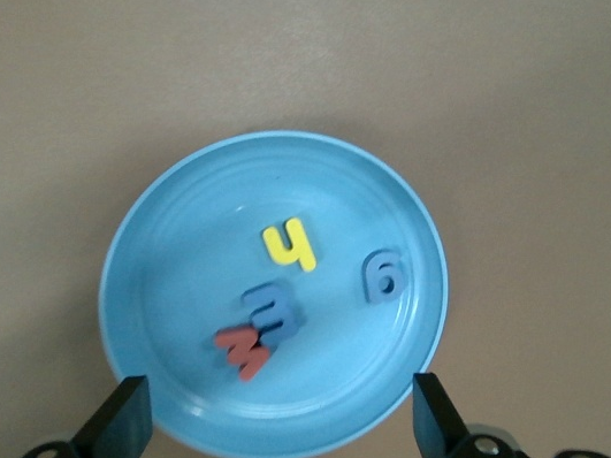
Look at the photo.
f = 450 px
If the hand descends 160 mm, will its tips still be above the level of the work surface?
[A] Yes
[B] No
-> [B] No
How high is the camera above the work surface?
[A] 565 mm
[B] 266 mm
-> [B] 266 mm
